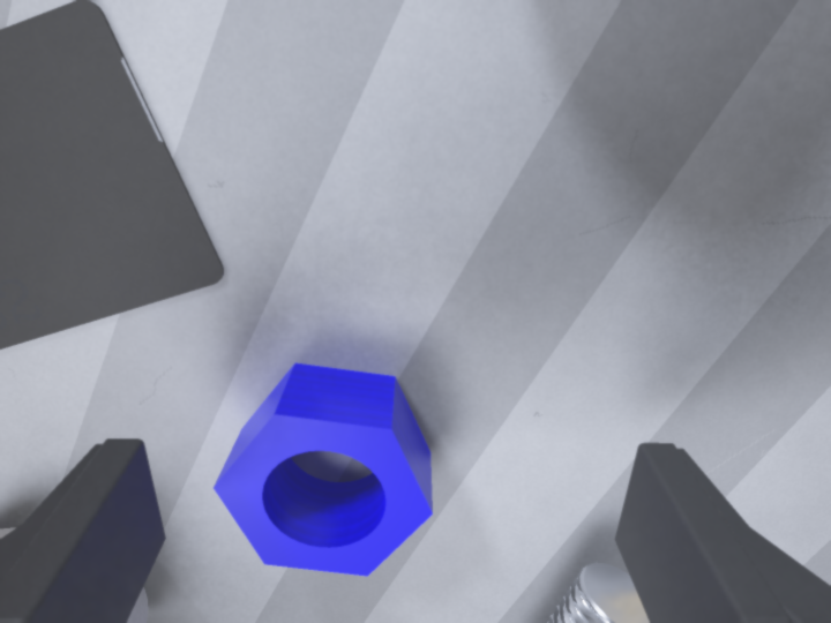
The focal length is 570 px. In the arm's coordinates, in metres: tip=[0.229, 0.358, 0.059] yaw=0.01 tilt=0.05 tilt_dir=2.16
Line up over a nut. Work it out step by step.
Nut: at (319, 508)
Where the gripper would land: (395, 457)
Gap right in the image ≈ -0.017 m
Gap up in the image ≈ -0.024 m
Image right, in the arm's axes = (cos(yaw), sin(yaw)) = (cos(0.01), sin(0.01)) = (1.000, 0.010)
Image up, in the arm's axes = (-sin(yaw), cos(yaw)) = (-0.010, 1.000)
Move = gap right × image right + gap up × image up = -0.017 × (1.000, 0.010) + (-0.024) × (-0.010, 1.000) = (-0.017, -0.024) m
Goal = tip + move = (0.229, 0.358) + (-0.017, -0.024) = (0.212, 0.334) m
Distance to move = √((-0.017)² + (-0.024)²) = 0.029 m
Lined up already (within 0.02 m)? 0.029 ≥ 0.02, so no
